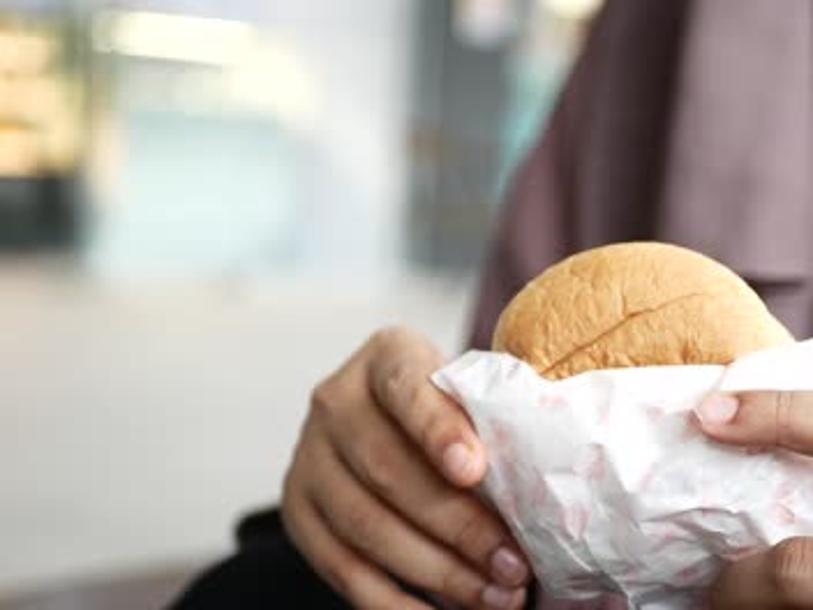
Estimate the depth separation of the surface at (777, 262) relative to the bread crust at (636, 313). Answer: The additional distance from the camera to the surface at (777, 262), beyond the bread crust at (636, 313), is 19.8 centimetres.
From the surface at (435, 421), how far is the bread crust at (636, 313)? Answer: The vector from the surface at (435, 421) to the bread crust at (636, 313) has a length of 8.5 centimetres.
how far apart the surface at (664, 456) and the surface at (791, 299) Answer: A string stretched from the surface at (664, 456) to the surface at (791, 299) would measure 23.7 centimetres.
